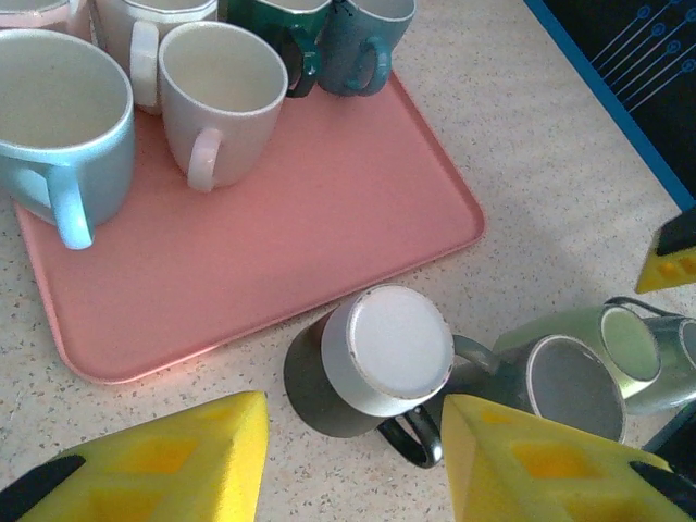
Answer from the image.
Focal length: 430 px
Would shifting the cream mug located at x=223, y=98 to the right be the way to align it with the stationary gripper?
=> yes
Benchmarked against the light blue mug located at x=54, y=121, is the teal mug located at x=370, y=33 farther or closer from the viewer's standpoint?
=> farther
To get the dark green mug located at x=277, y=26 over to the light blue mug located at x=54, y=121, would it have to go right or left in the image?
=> left
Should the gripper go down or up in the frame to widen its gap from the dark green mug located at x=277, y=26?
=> down
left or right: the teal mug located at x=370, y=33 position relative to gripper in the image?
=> right
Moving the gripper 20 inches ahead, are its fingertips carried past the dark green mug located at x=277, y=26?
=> yes
